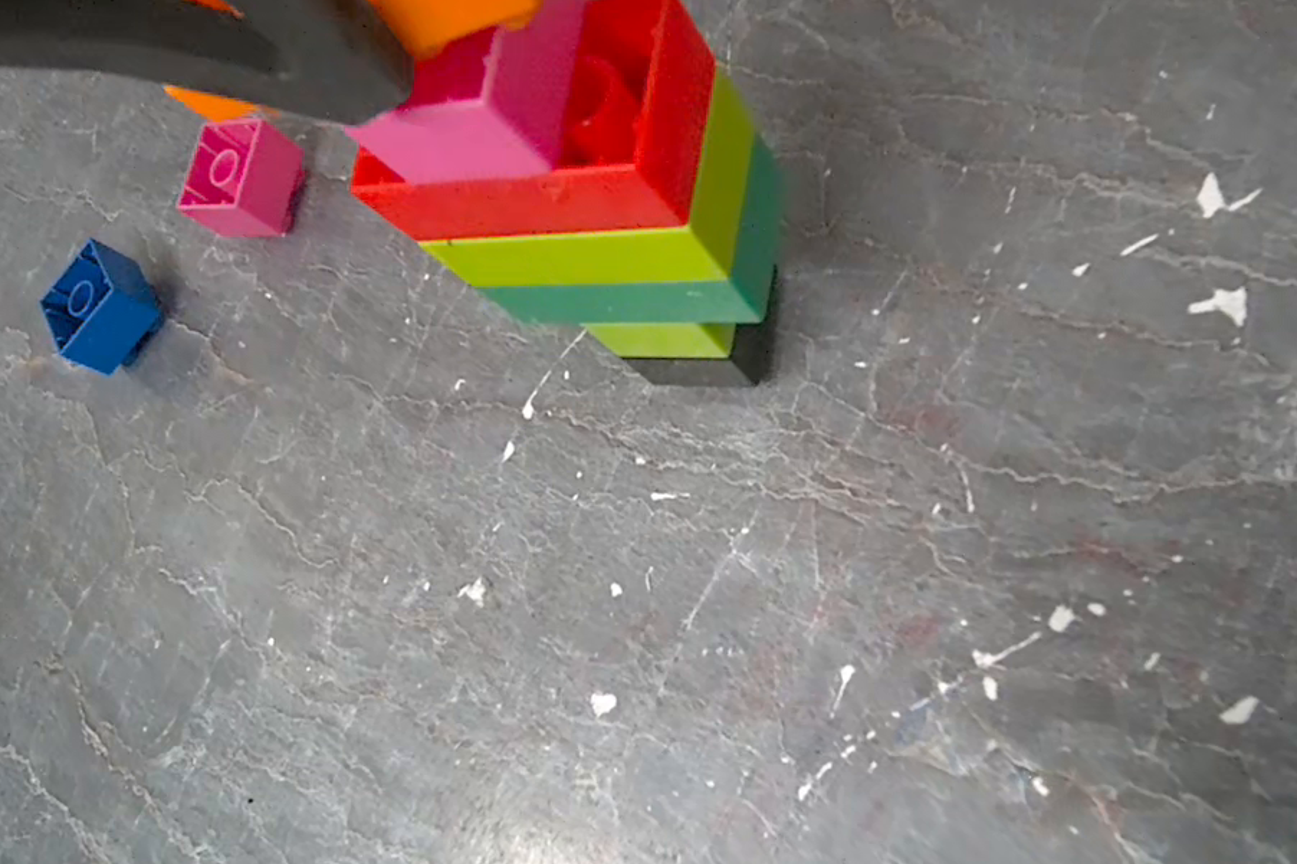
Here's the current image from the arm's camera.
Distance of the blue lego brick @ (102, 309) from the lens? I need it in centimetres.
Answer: 34.8 centimetres
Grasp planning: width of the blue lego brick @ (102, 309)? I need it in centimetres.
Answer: 3.6 centimetres
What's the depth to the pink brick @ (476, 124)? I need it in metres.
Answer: 0.153 metres
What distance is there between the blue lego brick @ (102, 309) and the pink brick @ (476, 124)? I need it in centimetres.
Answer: 26.6 centimetres
